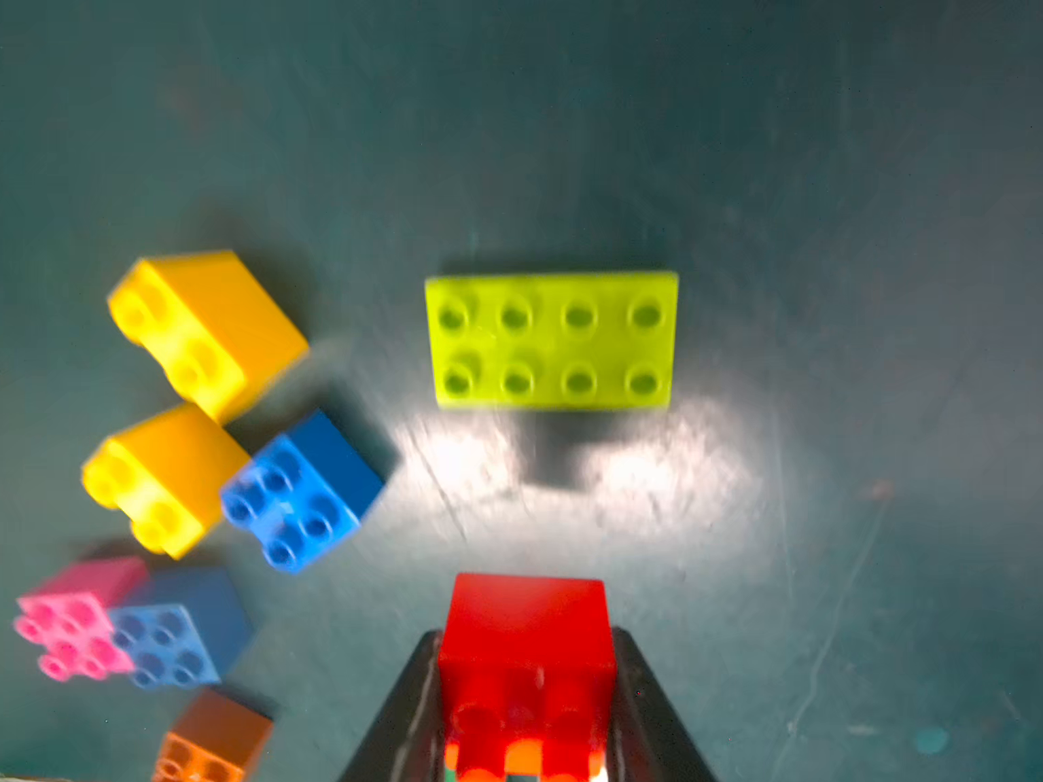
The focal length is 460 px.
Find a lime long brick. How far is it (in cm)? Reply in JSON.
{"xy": [537, 341], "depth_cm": 11.6}
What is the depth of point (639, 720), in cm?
6.2
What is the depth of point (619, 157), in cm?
11.6
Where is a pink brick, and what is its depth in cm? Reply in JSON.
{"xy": [66, 624], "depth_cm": 16.2}
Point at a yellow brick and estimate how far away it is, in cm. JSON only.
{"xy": [193, 307], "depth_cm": 11.4}
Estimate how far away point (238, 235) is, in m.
0.134
